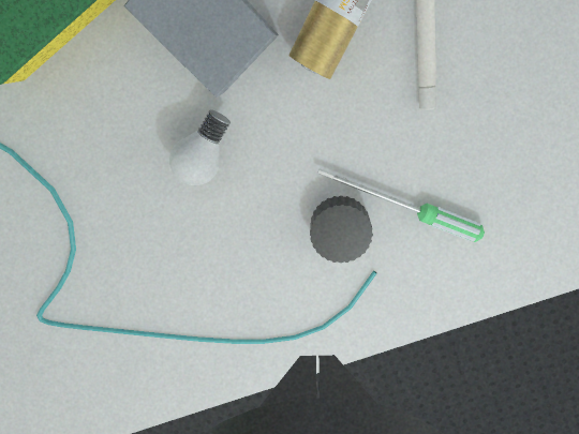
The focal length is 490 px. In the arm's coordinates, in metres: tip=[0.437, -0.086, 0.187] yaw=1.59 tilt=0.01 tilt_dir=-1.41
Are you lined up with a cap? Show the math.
Cap: pixel (341, 229)
Spot straight below the gripper: (318, 201)
Gap right in the picture ≈ 0.015 m
Gap up in the picture ≈ -0.012 m
Picture right, in the arm's axes = (cos(yaw), sin(yaw)) = (cos(1.59), sin(1.59)) = (-0.019, 1.000)
Picture up, in the arm's axes = (-sin(yaw), cos(yaw)) = (-1.000, -0.019)
Move = gap right * picture right + gap up * picture up = 0.015 * (-0.019, 1.000) + (-0.012) * (-1.000, -0.019) = (0.012, 0.015) m
New position = tip + move = (0.437, -0.086) + (0.012, 0.015) = (0.449, -0.071) m
Length of the move = sqrt(0.012^2 + 0.015^2) = 0.019 m
Lined up (within 0.02 m)? 0.019 < 0.02, so yes
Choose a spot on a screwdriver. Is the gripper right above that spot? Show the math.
Screwdriver: pixel (425, 212)
Spot straight below the gripper: (318, 201)
Gap right in the picture ≈ 0.067 m
Gap up in the picture ≈ -0.003 m
Picture right, in the arm's axes = (cos(yaw), sin(yaw)) = (cos(1.59), sin(1.59)) = (-0.019, 1.000)
Picture up, in the arm's axes = (-sin(yaw), cos(yaw)) = (-1.000, -0.019)
Move = gap right * picture right + gap up * picture up = 0.067 * (-0.019, 1.000) + (-0.003) * (-1.000, -0.019) = (0.002, 0.067) m
New position = tip + move = (0.437, -0.086) + (0.002, 0.067) = (0.439, -0.019) m
Length of the move = sqrt(0.002^2 + 0.067^2) = 0.067 m
Lined up (within 0.02 m)? 0.067 >= 0.02, so no
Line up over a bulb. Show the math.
Bulb: pixel (199, 151)
Spot straight below the gripper: (318, 201)
Gap right in the picture ≈ -0.065 m
Gap up in the picture ≈ 0.038 m
Picture right, in the arm's axes = (cos(yaw), sin(yaw)) = (cos(1.59), sin(1.59)) = (-0.019, 1.000)
Picture up, in the arm's axes = (-sin(yaw), cos(yaw)) = (-1.000, -0.019)
Move = gap right * picture right + gap up * picture up = -0.065 * (-0.019, 1.000) + 0.038 * (-1.000, -0.019) = (-0.037, -0.066) m
New position = tip + move = (0.437, -0.086) + (-0.037, -0.066) = (0.400, -0.152) m
Length of the move = sqrt((-0.037)^2 + (-0.066)^2) = 0.076 m
Already lined up (within 0.02 m)? 0.076 >= 0.02, so no
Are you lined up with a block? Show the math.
Block: pixel (201, 18)
Spot straight below the gripper: (318, 201)
Gap right in the picture ≈ -0.057 m
Gap up in the picture ≈ 0.106 m
Picture right, in the arm's axes = (cos(yaw), sin(yaw)) = (cos(1.59), sin(1.59)) = (-0.019, 1.000)
Picture up, in the arm's axes = (-sin(yaw), cos(yaw)) = (-1.000, -0.019)
Move = gap right * picture right + gap up * picture up = -0.057 * (-0.019, 1.000) + 0.106 * (-1.000, -0.019) = (-0.105, -0.059) m
New position = tip + move = (0.437, -0.086) + (-0.105, -0.059) = (0.332, -0.145) m
Length of the move = sqrt((-0.105)^2 + (-0.059)^2) = 0.120 m
Lined up (within 0.02 m)? 0.120 >= 0.02, so no
